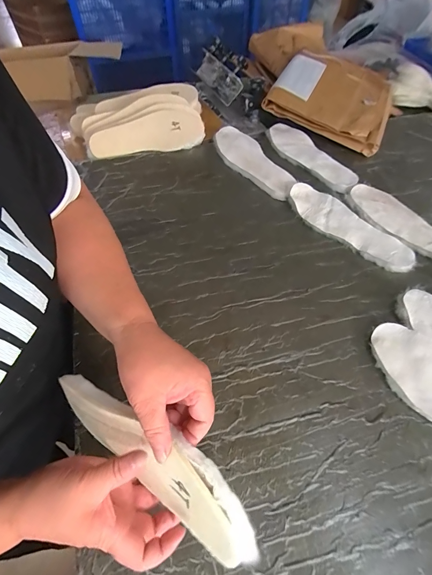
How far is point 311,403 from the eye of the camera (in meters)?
0.396

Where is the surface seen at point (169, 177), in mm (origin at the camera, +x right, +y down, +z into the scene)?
(-103, -244, 661)

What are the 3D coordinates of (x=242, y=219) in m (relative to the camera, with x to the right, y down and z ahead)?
(0.053, -0.137, 0.598)

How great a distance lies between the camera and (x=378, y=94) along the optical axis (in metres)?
0.819

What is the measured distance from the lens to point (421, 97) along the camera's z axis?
2.863 feet

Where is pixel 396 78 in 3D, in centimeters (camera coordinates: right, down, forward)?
(55.0, -63.7, 91.2)

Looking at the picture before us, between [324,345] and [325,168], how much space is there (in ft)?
1.367

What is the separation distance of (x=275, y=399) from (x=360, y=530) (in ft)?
0.511

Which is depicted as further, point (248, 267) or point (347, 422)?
point (248, 267)

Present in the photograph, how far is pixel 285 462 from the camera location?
1.168ft

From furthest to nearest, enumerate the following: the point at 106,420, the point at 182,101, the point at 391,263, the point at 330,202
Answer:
1. the point at 182,101
2. the point at 330,202
3. the point at 391,263
4. the point at 106,420

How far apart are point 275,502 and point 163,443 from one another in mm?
173

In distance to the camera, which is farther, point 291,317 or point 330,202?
point 330,202

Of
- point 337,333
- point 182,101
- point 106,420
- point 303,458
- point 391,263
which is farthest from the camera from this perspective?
point 182,101

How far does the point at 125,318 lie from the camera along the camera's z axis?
0.915 ft

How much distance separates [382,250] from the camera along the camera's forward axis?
1.742ft

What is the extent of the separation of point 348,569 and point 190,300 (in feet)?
1.202

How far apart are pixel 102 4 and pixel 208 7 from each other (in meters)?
0.706

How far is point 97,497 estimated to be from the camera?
0.246m

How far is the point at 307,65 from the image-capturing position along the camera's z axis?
82.4cm

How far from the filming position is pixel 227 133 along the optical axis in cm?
72.9

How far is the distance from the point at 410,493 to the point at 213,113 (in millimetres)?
900

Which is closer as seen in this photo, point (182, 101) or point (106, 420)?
point (106, 420)
